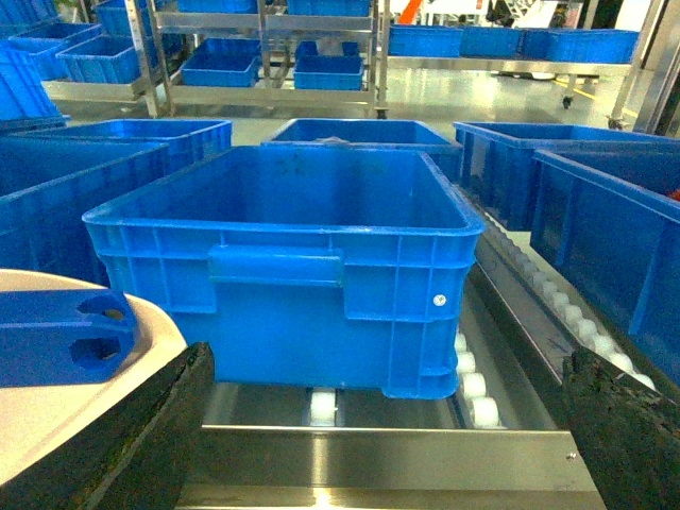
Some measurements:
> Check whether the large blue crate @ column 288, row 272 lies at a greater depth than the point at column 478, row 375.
no
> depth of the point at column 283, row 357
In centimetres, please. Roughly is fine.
The camera is separated from the point at column 283, row 357 by 37 cm.
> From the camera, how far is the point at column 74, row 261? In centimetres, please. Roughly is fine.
In this image, the depth of the point at column 74, row 261 is roughly 48 cm.
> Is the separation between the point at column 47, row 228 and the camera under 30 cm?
no
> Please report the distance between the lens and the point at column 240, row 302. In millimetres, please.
The range from the camera to the point at column 240, row 302 is 349 mm.
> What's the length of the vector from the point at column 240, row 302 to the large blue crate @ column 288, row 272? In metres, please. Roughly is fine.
In the real scene, the point at column 240, row 302 and the large blue crate @ column 288, row 272 are separated by 0.06 m, point to point.
